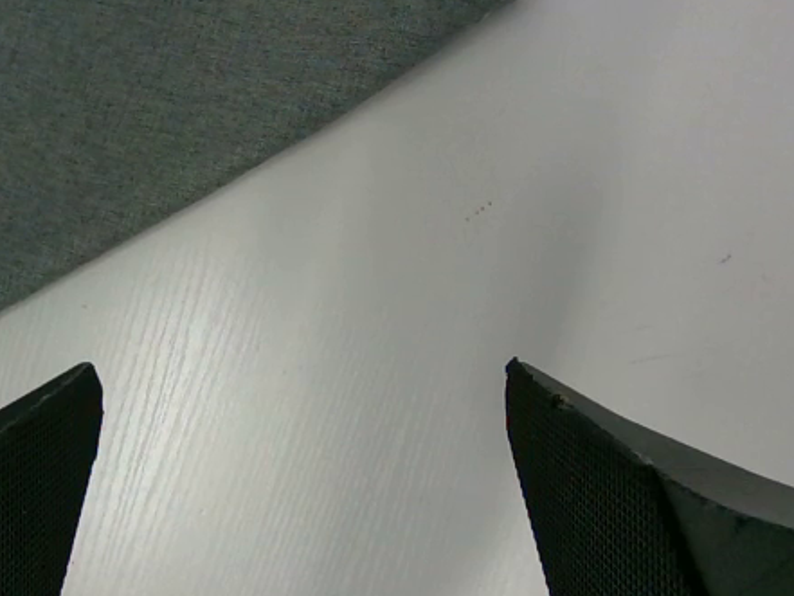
Q1. In the approach direction, what's the distance between the fingertips and the napkin near 8,76?
[A] 9 cm [B] 15 cm [C] 24 cm
A1. C

Q2. How far to the left or right of where the gripper is pointing is the napkin near 8,76?
[A] 15 cm right [B] 15 cm left
A2. B

